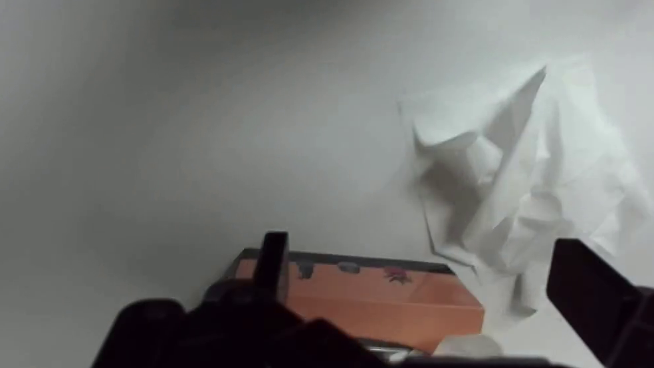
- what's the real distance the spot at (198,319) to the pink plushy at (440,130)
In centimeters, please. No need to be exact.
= no pink plushy in view
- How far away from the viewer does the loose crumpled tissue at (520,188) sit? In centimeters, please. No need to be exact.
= 49
